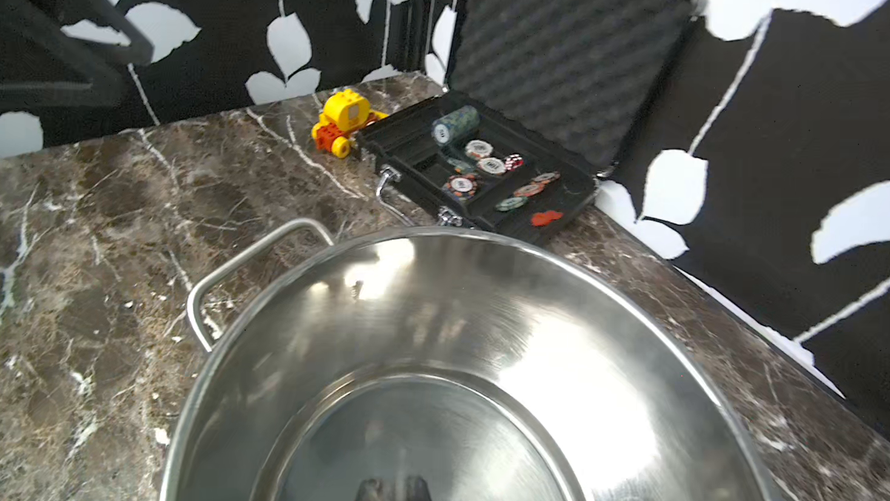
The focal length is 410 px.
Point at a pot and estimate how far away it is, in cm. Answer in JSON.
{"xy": [536, 413], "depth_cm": 34.6}
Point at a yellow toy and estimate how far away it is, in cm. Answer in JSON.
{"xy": [347, 112], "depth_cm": 58.0}
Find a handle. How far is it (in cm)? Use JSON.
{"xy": [391, 176], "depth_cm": 53.7}
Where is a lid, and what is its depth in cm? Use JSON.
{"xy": [569, 31], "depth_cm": 51.4}
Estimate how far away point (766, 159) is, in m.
0.422
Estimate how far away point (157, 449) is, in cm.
32.9
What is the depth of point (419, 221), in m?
0.527
